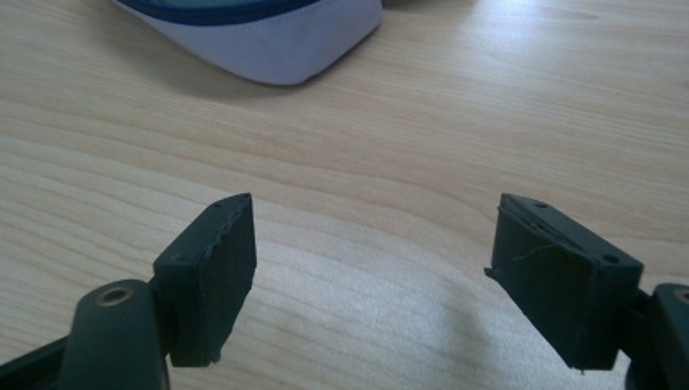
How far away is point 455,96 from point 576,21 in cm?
10.0

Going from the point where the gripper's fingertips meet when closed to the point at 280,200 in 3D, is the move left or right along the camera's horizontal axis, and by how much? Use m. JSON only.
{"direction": "left", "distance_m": 0.036}

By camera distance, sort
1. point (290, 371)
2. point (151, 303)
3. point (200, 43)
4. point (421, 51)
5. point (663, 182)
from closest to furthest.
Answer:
point (151, 303)
point (290, 371)
point (663, 182)
point (200, 43)
point (421, 51)

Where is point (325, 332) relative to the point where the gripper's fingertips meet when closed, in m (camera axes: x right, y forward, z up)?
(-0.015, 0.006, -0.040)

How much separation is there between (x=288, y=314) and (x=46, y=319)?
0.088 metres

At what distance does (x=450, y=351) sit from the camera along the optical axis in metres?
0.113

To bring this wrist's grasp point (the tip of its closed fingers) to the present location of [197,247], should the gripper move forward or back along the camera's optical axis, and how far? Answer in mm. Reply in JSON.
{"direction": "back", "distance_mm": 43}

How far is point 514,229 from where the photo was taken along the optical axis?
8.5 cm

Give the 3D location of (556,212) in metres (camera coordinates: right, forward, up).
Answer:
(0.050, 0.082, -0.004)

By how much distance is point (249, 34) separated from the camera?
16.0 centimetres

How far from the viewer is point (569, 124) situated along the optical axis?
0.163 m

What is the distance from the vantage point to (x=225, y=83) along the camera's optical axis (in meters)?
0.193

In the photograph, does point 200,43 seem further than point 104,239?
Yes

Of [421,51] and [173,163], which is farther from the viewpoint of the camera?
[421,51]

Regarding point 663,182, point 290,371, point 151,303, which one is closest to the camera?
point 151,303

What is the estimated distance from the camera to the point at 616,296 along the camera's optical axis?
0.064 m

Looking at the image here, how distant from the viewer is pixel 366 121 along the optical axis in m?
0.171

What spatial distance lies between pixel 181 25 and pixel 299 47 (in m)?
0.056

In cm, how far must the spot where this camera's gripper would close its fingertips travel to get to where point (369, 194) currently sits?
3.6

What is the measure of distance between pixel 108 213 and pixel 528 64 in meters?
0.218

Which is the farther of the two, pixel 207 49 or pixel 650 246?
pixel 207 49

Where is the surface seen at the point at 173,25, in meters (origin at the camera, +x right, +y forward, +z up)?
(-0.081, 0.167, 0.081)

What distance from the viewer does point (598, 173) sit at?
147 millimetres

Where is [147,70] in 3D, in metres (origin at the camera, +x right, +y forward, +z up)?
(-0.114, 0.204, 0.072)

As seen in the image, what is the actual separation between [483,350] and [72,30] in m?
0.303

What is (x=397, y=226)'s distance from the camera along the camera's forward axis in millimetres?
139

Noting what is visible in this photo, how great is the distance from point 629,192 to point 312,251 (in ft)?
0.423
